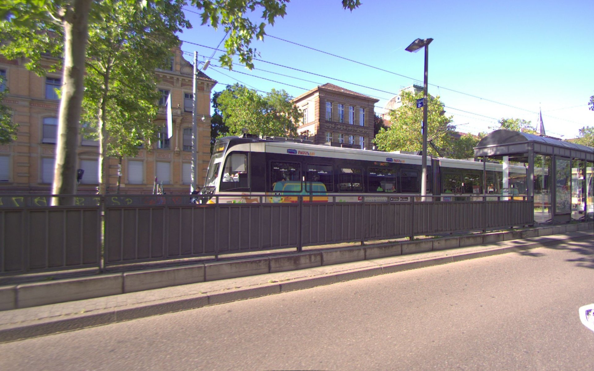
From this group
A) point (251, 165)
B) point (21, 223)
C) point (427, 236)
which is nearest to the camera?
point (21, 223)

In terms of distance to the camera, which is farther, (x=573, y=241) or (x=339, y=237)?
(x=573, y=241)

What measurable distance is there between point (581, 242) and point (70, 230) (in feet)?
38.9

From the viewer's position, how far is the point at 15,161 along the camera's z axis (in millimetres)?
29823

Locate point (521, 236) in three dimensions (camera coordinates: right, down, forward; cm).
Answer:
(639, 133, 875)

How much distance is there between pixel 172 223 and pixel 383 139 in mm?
39588

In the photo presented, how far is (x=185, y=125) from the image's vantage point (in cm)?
3641

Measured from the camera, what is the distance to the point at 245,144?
12.0m

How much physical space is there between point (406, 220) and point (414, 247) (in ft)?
1.84

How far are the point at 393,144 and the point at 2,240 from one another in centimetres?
4410

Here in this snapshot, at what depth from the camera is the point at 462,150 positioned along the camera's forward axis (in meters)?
46.2

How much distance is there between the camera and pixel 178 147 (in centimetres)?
3576

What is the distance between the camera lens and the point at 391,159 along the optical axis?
52.7 feet

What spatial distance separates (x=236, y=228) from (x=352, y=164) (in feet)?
35.3

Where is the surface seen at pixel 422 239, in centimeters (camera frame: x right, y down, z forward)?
(268, 109, 665)

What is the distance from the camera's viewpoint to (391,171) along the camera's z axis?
19.3m

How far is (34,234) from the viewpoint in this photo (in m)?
3.45

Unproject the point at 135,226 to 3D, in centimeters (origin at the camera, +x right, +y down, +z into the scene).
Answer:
(-211, 49, 394)

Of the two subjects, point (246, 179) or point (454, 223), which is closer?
point (454, 223)

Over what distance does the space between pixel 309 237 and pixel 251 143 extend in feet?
24.8

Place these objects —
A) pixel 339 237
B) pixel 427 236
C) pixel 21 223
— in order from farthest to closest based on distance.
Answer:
pixel 427 236 > pixel 339 237 > pixel 21 223

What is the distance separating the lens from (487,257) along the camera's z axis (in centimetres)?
659

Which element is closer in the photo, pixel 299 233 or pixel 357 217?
pixel 299 233
